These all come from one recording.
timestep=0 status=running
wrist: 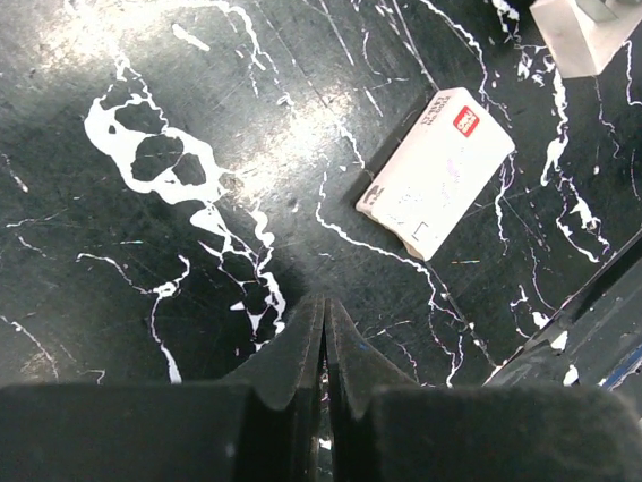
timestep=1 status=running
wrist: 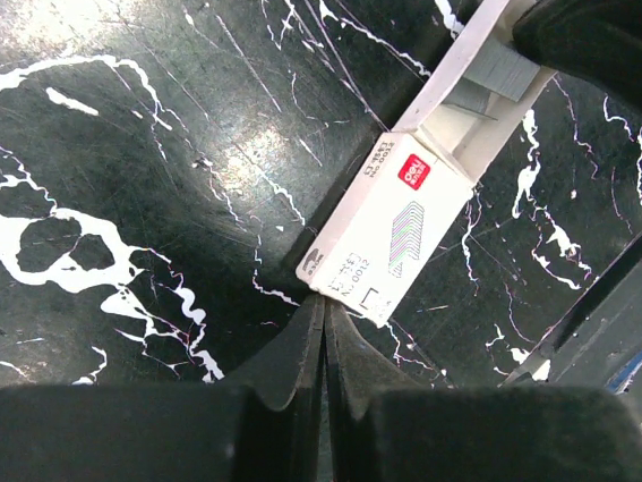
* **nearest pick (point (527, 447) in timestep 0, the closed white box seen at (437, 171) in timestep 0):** Point (527, 447) in timestep 0.
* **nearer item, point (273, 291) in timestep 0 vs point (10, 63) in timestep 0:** Point (10, 63) in timestep 0.
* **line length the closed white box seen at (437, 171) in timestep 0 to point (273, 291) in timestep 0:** 0.07 metres.
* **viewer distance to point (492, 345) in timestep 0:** 0.21 metres.
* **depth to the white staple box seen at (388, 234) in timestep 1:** 0.13 metres.
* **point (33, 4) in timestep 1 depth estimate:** 0.10 metres.
